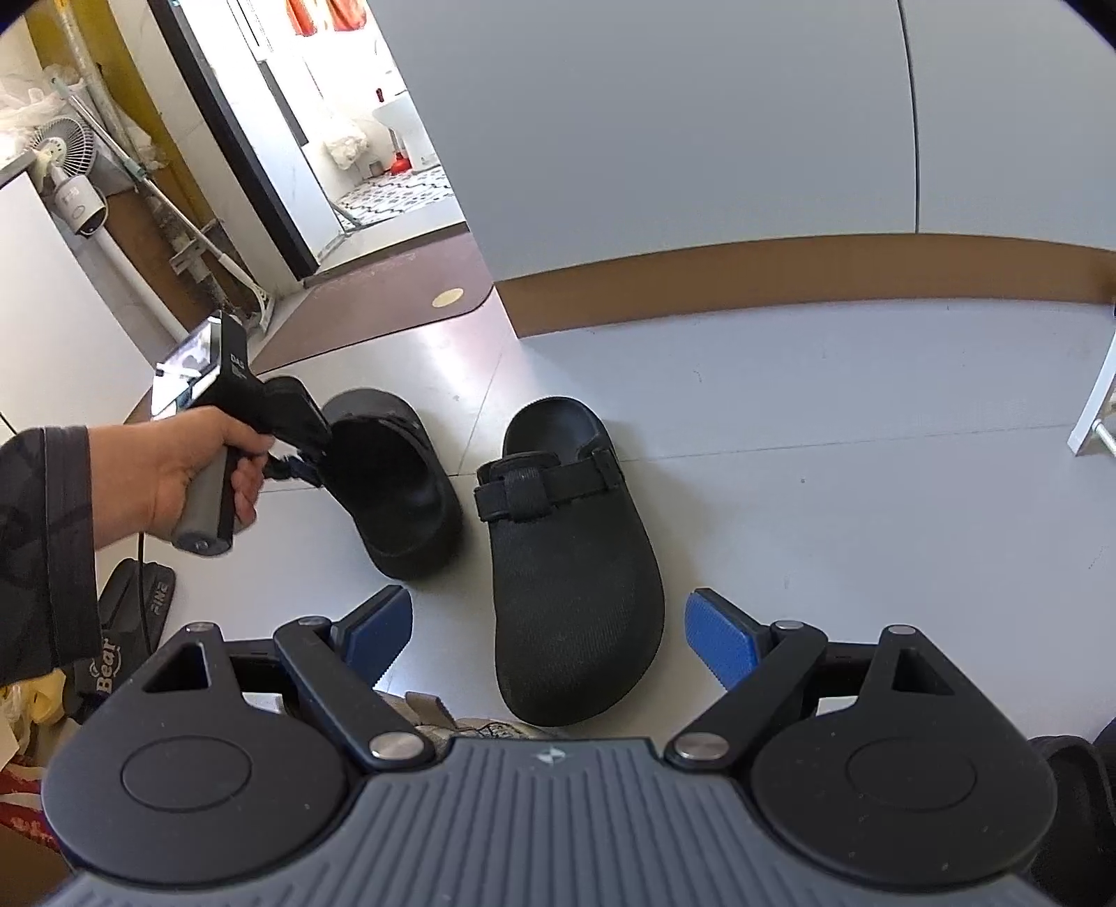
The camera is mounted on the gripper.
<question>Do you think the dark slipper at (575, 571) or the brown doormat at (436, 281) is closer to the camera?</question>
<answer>the dark slipper</answer>
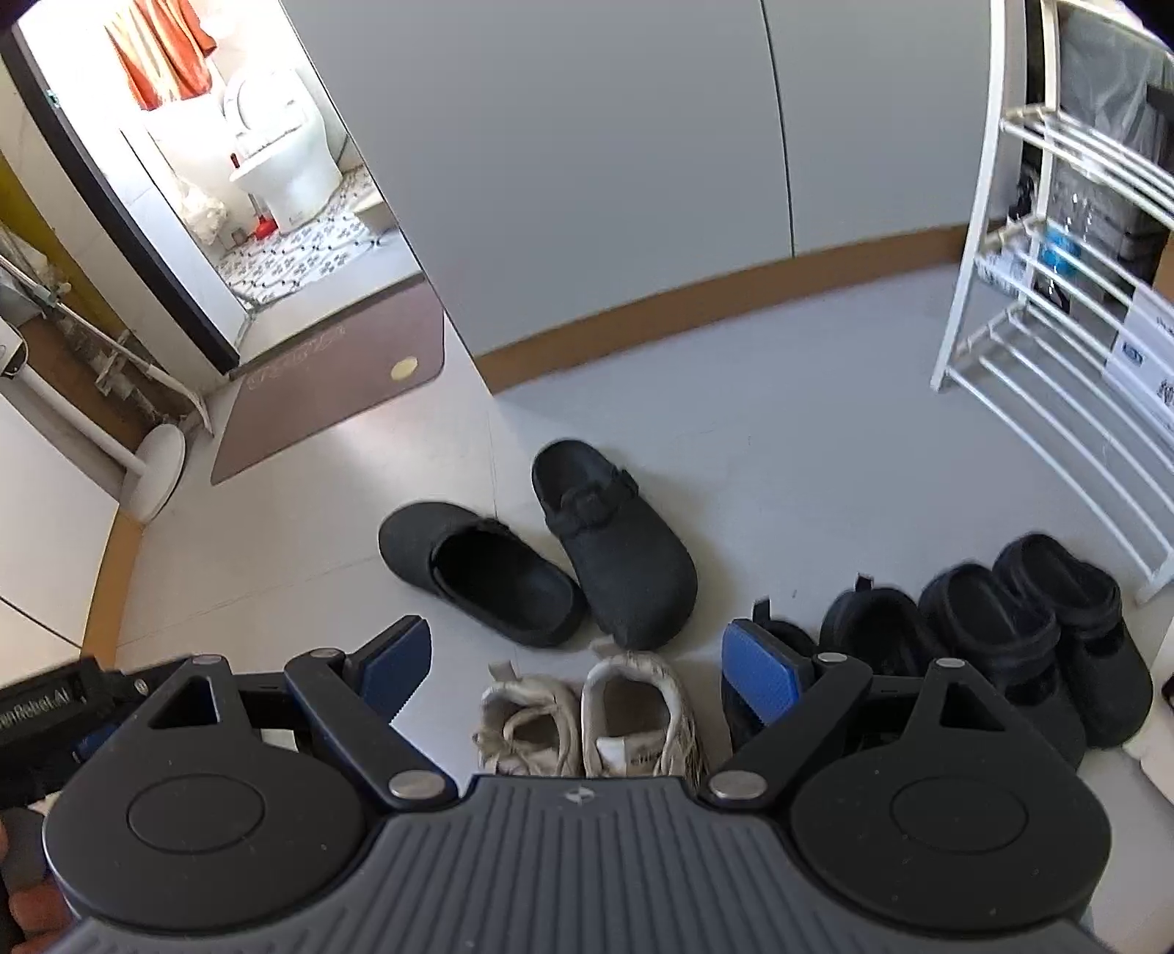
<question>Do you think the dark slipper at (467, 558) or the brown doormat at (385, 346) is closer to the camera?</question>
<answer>the dark slipper</answer>
